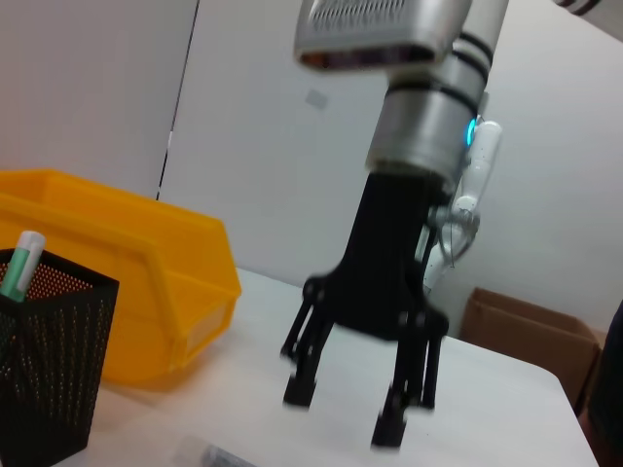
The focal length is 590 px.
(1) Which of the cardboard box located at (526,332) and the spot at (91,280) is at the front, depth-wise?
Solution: the spot at (91,280)
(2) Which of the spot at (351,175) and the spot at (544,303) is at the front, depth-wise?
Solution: the spot at (351,175)
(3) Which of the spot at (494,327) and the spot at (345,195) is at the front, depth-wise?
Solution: the spot at (345,195)
